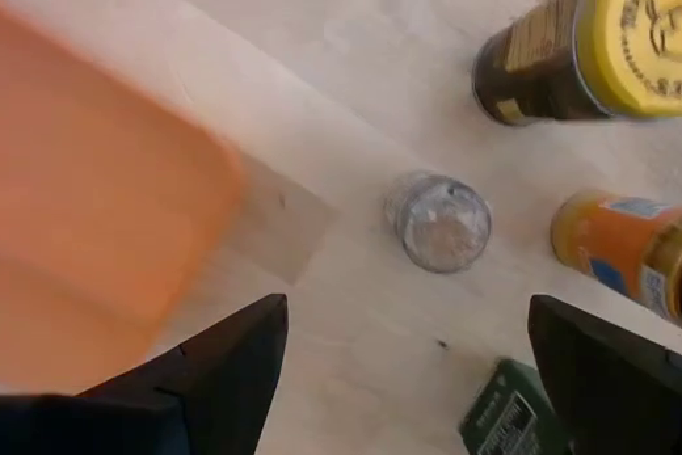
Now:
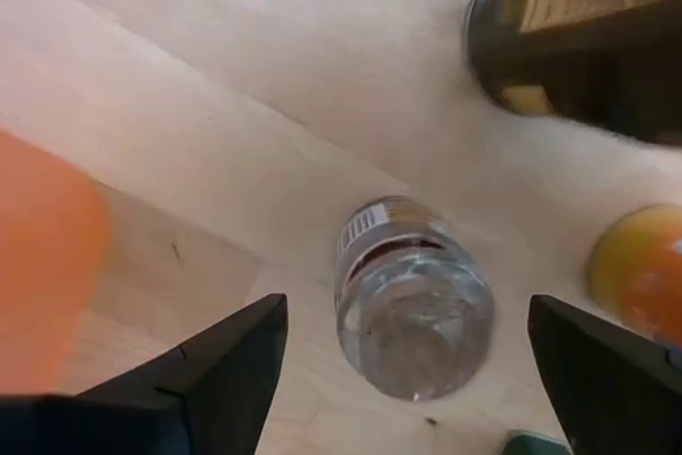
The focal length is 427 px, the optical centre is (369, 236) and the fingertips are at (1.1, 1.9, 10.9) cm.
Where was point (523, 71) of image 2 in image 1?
[506, 91]
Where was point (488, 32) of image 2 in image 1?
[487, 73]
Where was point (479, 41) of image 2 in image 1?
[481, 78]
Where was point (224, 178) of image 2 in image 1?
[318, 154]
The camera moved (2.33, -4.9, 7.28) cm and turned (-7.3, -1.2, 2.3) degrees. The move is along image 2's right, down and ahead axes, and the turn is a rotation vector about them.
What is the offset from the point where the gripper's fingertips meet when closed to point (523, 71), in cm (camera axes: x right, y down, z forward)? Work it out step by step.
Same point in image 1: (506, 91)
Lens distortion: small
With the camera's turn undone = (506, 91) rotated by (7.3, 1.2, -2.3) degrees = (516, 20)
Shift in y = 20 - 71 = -51 px
Pixels from centre = 20 - 236 = -216 px
Depth = (focal length · move down - pixels from centre · move ahead) / shift = (427 · (-4.9) - (-216) · 7.28) / (-51) = (-2092.3 - (-1572.48)) / (-51) = -519.82 / (-51) = 10.2 cm
Right of the camera = (x - centre x) · depth / focal length = (523 - 369) · 10.2 / 427 = 3.7 cm
Down from the camera = (y - centre y) · depth / focal length = (71 - 236) · 10.2 / 427 = -3.9 cm
Offset = (right, down, depth) - fingertips = (3.7, -3.9, 10.2) - (1.1, 1.9, 10.9) = (2.6, -5.8, -0.7) cm
Between the fingers? no
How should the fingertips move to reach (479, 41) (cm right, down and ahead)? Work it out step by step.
Same point in image 1: (481, 78)
Lens distortion: small
With the camera's turn undone = (481, 78) rotated by (7.3, 1.2, -2.3) degrees = (490, 7)
Shift in y = 7 - 41 = -34 px
Pixels from centre = 7 - 236 = -229 px
Depth = (focal length · move down - pixels from centre · move ahead) / shift = (427 · (-4.9) - (-229) · 7.28) / (-34) = (-2092.3 - (-1667.12)) / (-34) = -425.18 / (-34) = 12.5 cm
Right of the camera = (x - centre x) · depth / focal length = (479 - 369) · 12.5 / 427 = 3.2 cm
Down from the camera = (y - centre y) · depth / focal length = (41 - 236) · 12.5 / 427 = -5.7 cm
Offset = (right, down, depth) - fingertips = (3.2, -5.7, 12.5) - (1.1, 1.9, 10.9) = (2.1, -7.6, 1.6) cm
Between the fingers? no
